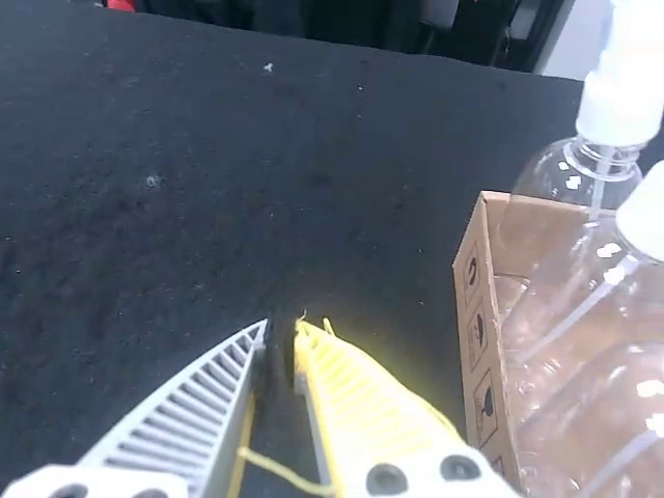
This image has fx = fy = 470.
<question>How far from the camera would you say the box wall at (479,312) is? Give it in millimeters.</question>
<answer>191 millimeters.</answer>
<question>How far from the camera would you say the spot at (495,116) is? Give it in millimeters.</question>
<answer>351 millimeters.</answer>
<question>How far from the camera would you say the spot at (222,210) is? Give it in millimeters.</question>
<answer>272 millimeters.</answer>
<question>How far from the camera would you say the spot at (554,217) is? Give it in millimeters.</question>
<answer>175 millimeters.</answer>
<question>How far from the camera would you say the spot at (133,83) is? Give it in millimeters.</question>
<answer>352 millimeters.</answer>
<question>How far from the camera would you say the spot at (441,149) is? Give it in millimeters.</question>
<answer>322 millimeters.</answer>
